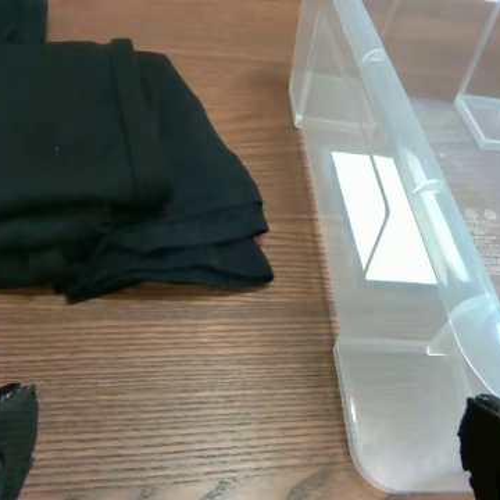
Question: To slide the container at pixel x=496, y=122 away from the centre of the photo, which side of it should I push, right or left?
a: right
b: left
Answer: b

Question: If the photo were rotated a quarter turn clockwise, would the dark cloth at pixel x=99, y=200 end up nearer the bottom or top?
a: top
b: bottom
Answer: a

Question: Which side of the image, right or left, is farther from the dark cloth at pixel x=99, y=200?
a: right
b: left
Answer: a

